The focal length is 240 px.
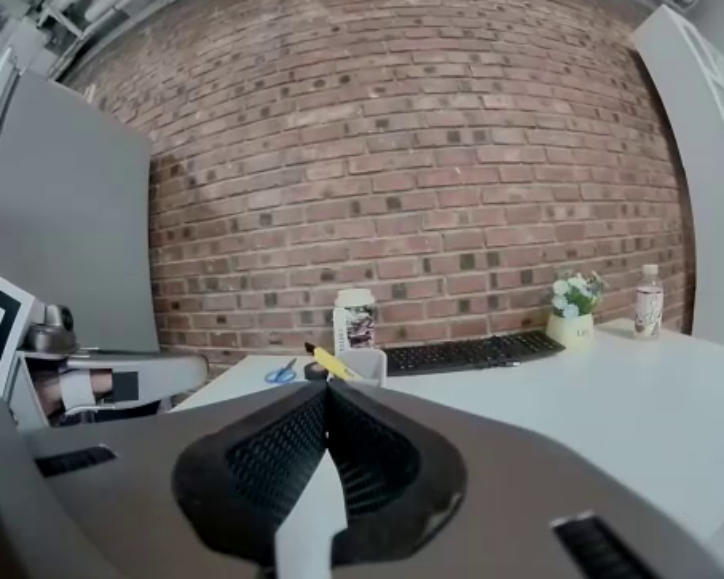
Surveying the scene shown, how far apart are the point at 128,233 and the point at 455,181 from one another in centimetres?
95.2

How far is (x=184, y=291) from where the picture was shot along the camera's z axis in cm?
66.6

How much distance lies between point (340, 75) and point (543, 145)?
652 mm

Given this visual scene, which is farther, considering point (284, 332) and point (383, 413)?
point (284, 332)

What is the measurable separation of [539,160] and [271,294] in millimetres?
882

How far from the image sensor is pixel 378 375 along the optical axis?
0.416m

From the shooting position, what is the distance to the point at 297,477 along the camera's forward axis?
85mm

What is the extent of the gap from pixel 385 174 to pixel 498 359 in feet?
1.720

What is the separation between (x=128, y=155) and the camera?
1.492 ft

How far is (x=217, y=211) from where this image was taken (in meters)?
0.630

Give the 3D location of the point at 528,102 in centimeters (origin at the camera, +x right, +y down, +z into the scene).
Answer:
(54.3, -55.6, 55.6)

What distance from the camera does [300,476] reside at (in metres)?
0.087

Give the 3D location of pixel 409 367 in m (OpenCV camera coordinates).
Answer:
(0.103, 0.170, 0.522)

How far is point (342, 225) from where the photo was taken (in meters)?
0.625

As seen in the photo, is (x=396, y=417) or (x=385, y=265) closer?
(x=396, y=417)

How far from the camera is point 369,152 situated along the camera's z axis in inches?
23.50

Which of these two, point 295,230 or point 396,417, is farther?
point 295,230

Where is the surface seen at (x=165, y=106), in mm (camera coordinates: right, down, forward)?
(-743, -694, 581)

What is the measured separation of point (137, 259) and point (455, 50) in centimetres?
120.2

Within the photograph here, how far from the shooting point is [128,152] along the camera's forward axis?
1.483ft

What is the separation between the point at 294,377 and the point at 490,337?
52.7 cm
